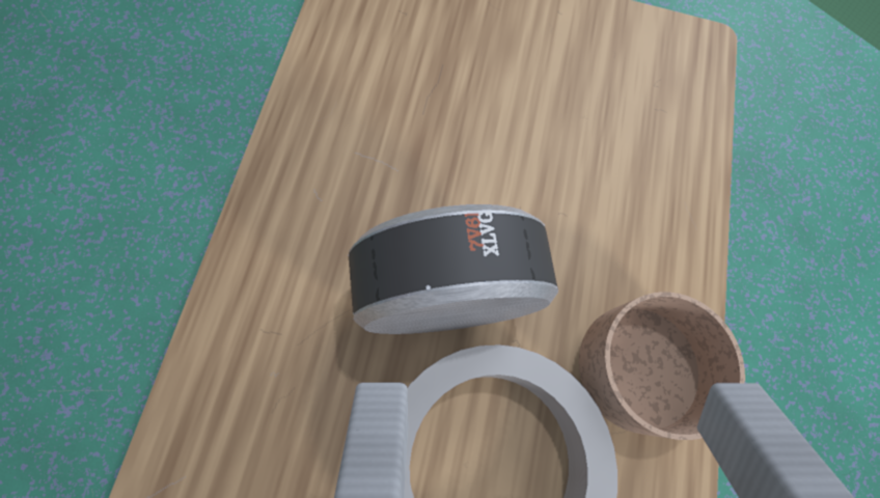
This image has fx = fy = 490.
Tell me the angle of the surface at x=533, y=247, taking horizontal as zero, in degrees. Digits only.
40
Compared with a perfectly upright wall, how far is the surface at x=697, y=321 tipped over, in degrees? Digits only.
0
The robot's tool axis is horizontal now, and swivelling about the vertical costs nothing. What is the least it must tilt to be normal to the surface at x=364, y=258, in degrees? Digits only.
34
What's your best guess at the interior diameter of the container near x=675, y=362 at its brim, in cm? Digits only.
6.0
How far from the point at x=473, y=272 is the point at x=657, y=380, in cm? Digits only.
13.7
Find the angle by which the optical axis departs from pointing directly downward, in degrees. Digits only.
18
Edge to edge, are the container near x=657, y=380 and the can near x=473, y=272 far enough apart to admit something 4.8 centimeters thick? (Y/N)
N
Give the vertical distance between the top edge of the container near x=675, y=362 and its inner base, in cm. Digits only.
3.1
